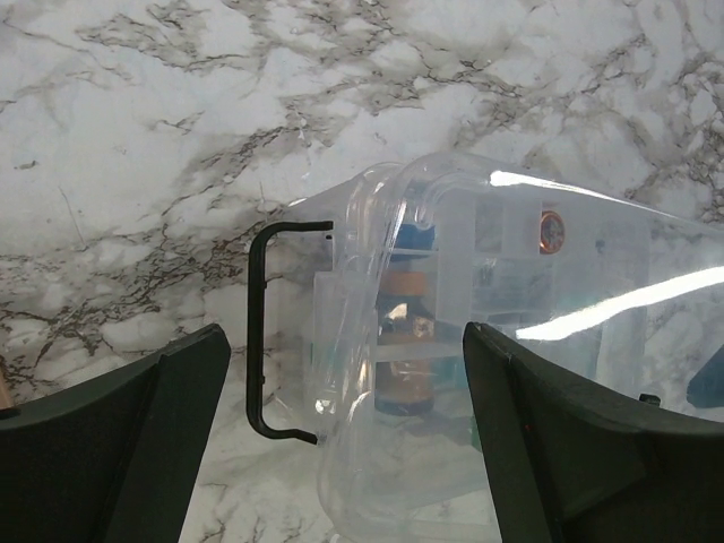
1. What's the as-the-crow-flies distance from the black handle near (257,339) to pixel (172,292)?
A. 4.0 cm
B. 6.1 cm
B
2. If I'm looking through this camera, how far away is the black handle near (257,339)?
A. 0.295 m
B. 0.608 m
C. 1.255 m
A
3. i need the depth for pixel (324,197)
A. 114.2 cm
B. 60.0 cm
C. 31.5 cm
C
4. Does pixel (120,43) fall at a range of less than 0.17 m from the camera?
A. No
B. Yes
A
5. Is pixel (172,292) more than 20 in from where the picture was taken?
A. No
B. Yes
A
